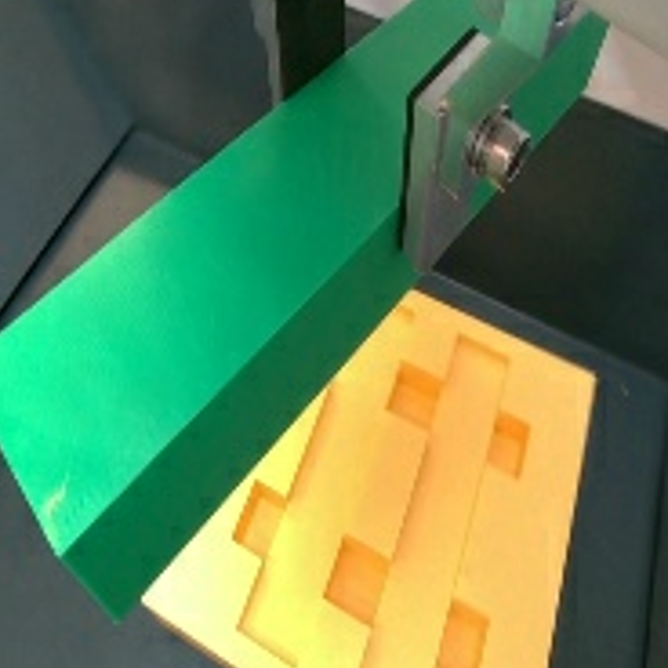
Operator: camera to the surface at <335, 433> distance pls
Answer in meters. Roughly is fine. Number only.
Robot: 0.40
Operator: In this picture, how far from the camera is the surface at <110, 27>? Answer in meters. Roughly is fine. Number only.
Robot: 0.51
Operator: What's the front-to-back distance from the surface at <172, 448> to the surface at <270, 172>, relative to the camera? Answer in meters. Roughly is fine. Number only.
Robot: 0.03
